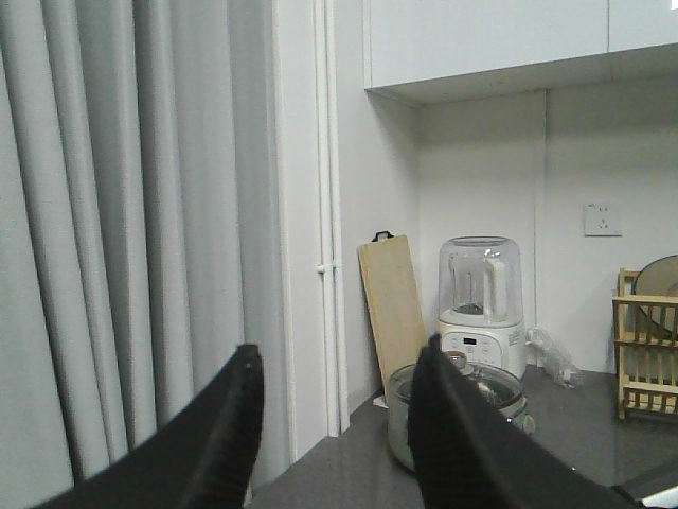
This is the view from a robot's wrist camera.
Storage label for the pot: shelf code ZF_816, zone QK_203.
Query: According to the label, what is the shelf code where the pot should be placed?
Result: The pot should be placed at shelf code ZF_816.
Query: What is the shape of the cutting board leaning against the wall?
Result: Rectangular with rounded corners
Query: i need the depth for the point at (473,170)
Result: 147cm
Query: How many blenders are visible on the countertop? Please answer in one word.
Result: One
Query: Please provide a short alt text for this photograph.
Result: A robot gripper faces a kitchen counter holding a pot, a blender and a wooden rack, with a grey curtain to the left.
